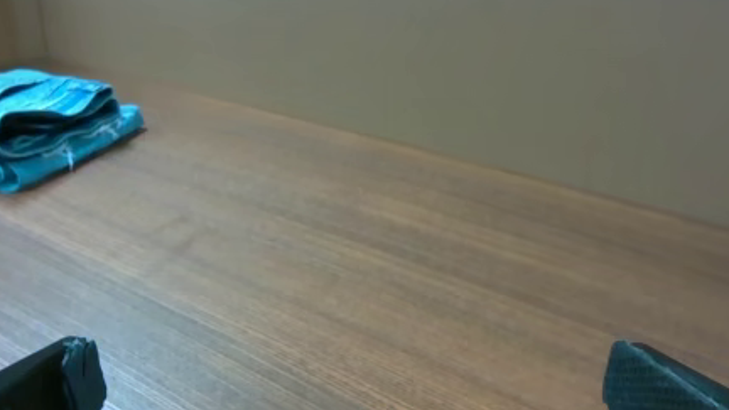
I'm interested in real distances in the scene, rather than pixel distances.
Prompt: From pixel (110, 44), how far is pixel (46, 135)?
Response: about 38.1 centimeters

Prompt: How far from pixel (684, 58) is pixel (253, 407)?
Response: about 47.0 centimeters

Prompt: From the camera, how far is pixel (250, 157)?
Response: about 62.6 centimeters

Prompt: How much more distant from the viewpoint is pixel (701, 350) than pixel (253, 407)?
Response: about 6.6 centimeters

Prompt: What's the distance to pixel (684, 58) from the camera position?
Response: about 49.7 centimeters

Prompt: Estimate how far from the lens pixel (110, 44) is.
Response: about 87.2 centimeters

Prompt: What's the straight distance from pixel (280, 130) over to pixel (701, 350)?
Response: about 50.6 centimeters

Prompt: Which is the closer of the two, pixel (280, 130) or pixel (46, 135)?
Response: pixel (46, 135)

